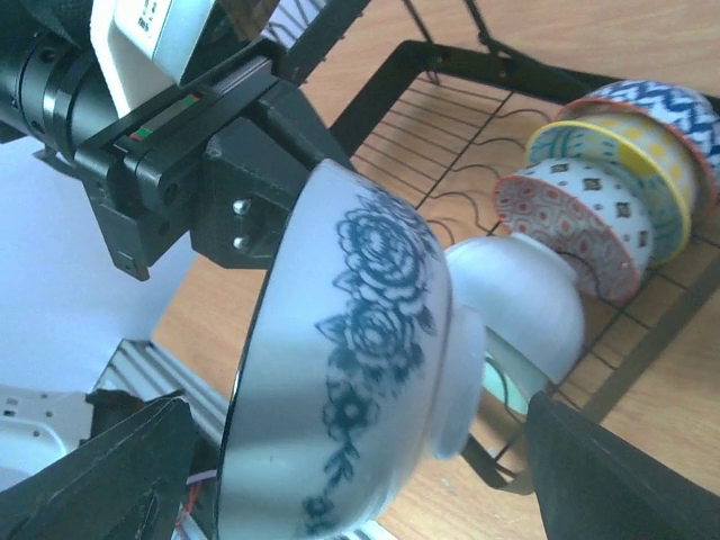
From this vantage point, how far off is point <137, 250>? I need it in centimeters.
15.8cm
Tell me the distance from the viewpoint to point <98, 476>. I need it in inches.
2.5in
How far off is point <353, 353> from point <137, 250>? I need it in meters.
0.104m
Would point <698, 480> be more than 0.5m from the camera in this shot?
no
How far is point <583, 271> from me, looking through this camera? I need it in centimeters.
33.9cm
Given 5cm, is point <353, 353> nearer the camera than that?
no
